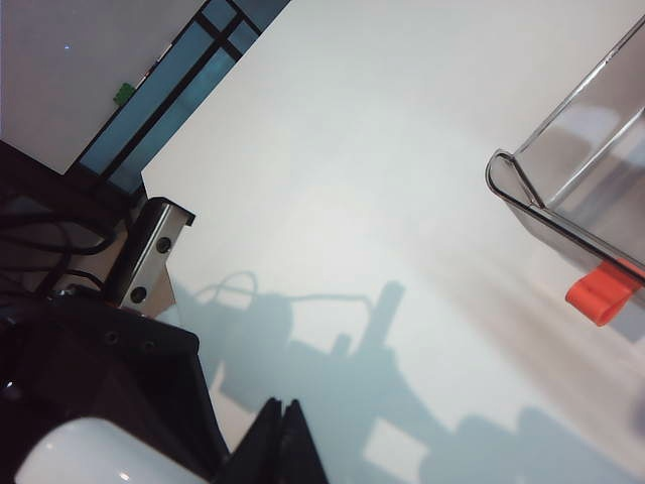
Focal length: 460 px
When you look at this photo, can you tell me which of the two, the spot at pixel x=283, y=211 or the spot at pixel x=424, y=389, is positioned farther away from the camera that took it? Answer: The spot at pixel x=283, y=211
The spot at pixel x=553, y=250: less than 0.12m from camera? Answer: No
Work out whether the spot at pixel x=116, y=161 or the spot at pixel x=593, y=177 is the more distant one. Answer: The spot at pixel x=116, y=161
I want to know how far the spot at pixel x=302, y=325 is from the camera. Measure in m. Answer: ~0.36m
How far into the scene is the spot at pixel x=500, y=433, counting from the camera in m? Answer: ~0.23m
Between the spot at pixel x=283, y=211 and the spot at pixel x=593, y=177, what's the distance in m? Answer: ~0.27m
